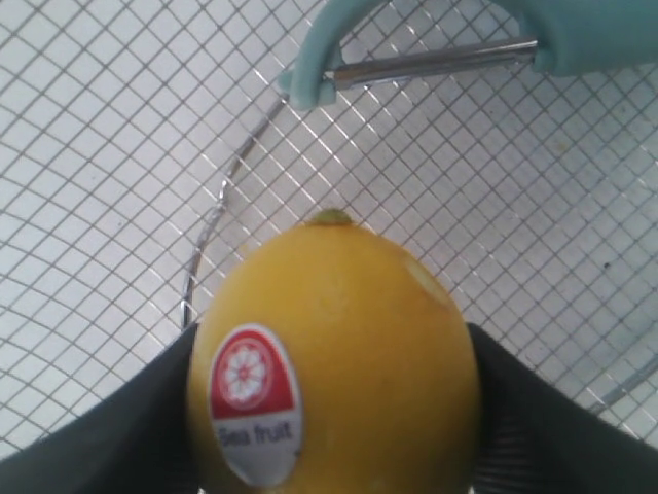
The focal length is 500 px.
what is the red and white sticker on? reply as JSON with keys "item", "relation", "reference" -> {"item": "red and white sticker", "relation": "on", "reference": "round yellow-orange fruit"}
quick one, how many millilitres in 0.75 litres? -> 750 millilitres
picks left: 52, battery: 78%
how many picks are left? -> There are 52 picks left.
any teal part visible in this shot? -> Yes, there's a teal part at the top right.
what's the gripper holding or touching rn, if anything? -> It looks to be holding a round yellow-orange fruit between its dark fingers.
depth check: pixel <261, 458> vs pixel <33, 287>, which is farther -> pixel <33, 287>
what's the gap in depth from the yellow lemon at <339, 351> to pixel <390, 208>
I need it in meters. -> about 0.064m
